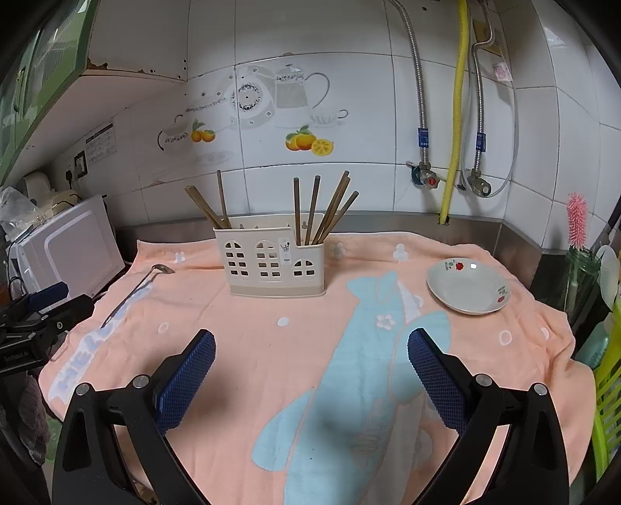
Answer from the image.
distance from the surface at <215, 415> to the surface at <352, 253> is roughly 41.9 cm
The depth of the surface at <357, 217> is 50.2 cm.
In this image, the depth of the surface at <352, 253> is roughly 53.0 cm.
